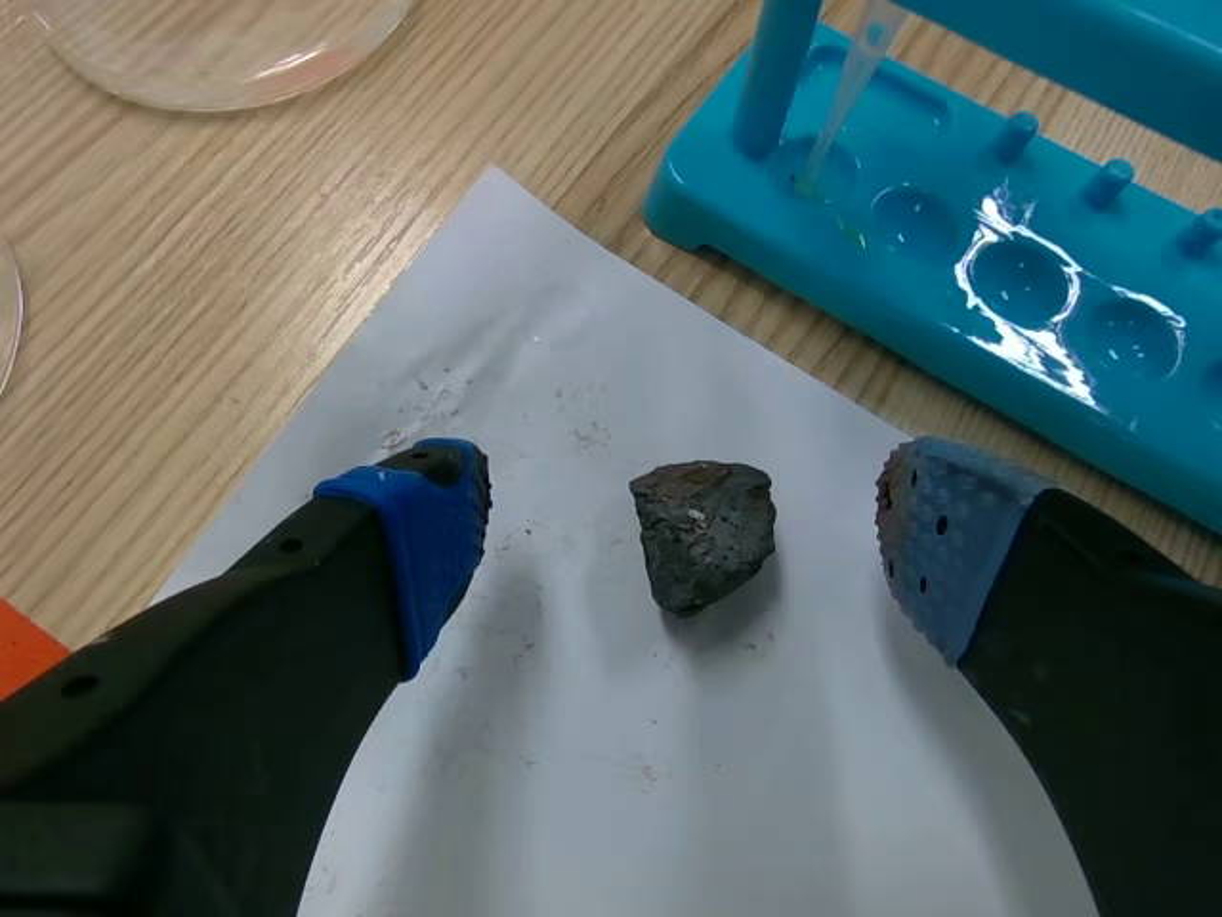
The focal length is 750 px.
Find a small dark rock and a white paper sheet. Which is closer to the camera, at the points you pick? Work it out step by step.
Small dark rock: pixel (705, 533), depth ≈ 11.8 cm
White paper sheet: pixel (575, 402), depth ≈ 14.2 cm
Depths: 11.8 < 14.2
Closer: small dark rock
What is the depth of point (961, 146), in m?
0.150
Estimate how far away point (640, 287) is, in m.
0.148
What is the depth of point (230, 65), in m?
0.167
